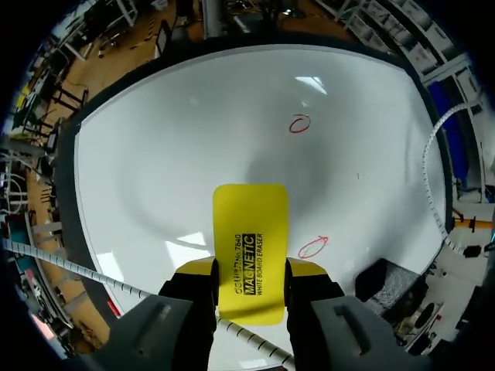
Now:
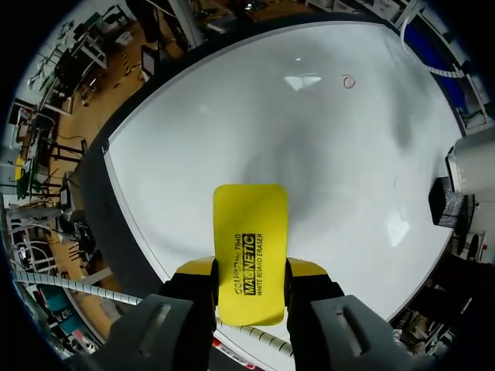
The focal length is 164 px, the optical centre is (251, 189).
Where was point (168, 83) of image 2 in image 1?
[130, 88]
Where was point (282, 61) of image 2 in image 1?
[229, 87]
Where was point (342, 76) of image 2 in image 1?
[293, 117]
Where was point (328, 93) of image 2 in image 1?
[260, 134]
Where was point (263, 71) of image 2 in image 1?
[203, 96]
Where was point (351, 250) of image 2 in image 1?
hidden
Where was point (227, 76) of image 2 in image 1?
[170, 96]
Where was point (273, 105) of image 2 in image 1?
[191, 138]
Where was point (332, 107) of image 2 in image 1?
[255, 152]
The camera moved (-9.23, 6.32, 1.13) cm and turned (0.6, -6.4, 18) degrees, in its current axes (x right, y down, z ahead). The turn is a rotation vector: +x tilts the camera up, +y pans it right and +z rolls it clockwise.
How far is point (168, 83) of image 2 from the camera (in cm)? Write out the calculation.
Match in image 1: (130, 88)
Lens distortion: too large to triangulate
Depth by eye ~ 18.6 cm
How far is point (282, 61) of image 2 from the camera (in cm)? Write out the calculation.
Match in image 1: (229, 87)
Lens distortion: too large to triangulate
Depth by eye ~ 17.8 cm
